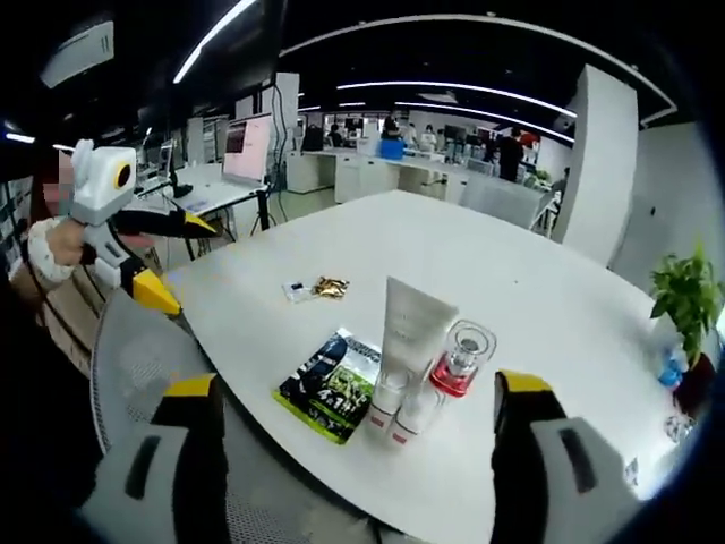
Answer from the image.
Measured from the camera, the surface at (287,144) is 352.9 cm away.
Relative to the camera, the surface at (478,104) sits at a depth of 369.5 cm.
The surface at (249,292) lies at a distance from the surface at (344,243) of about 29.9 cm.
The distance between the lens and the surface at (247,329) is 36.4 cm.
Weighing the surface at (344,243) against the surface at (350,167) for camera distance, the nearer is the surface at (344,243).
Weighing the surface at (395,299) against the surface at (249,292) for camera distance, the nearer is the surface at (395,299).
